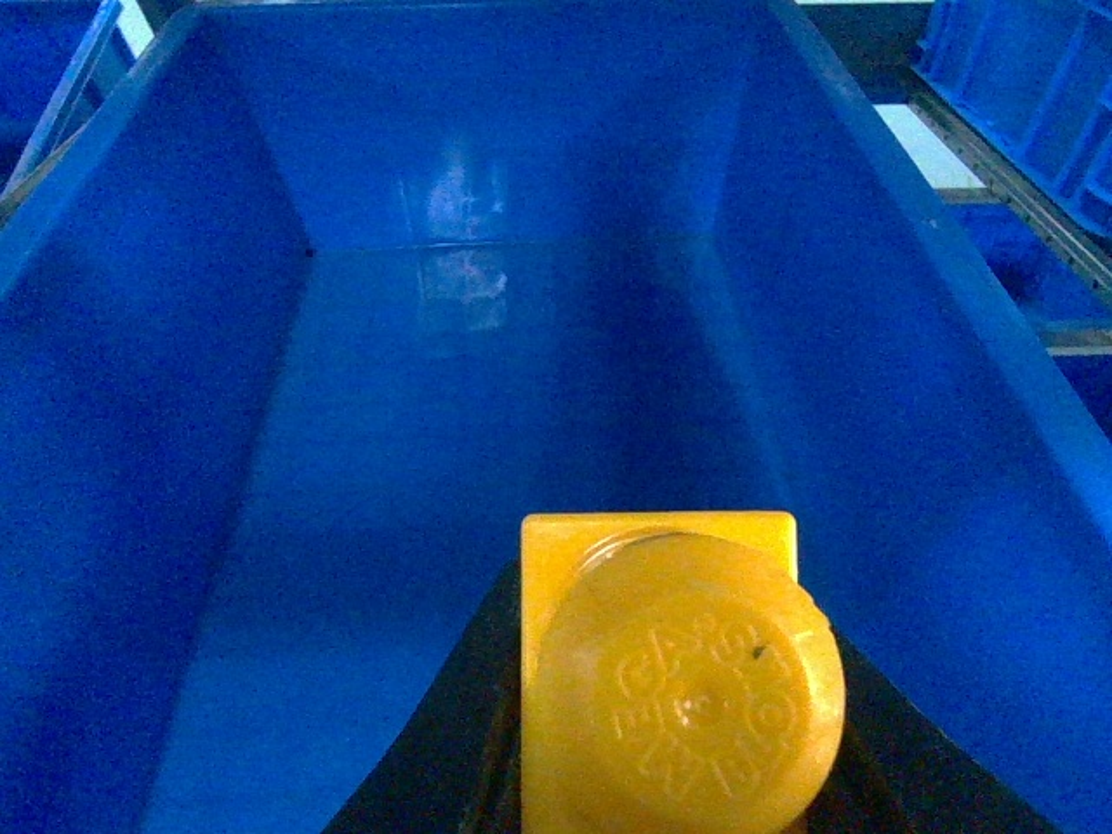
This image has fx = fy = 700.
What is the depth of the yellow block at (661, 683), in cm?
6.5
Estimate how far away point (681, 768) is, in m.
0.061
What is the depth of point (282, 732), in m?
0.299
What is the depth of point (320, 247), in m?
0.512
